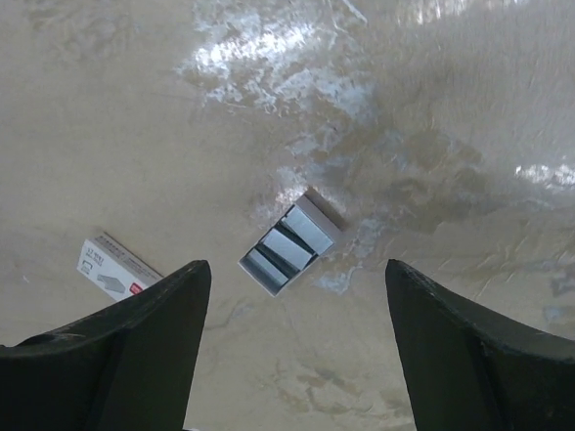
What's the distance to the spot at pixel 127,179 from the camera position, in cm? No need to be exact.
roughly 24 cm
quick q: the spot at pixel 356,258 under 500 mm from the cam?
yes
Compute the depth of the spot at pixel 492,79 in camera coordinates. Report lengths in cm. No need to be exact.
roughly 16 cm
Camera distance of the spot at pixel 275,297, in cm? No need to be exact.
roughly 24 cm
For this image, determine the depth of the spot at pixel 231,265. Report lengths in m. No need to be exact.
roughly 0.24 m
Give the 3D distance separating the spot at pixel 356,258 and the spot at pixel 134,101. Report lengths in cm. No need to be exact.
roughly 15 cm
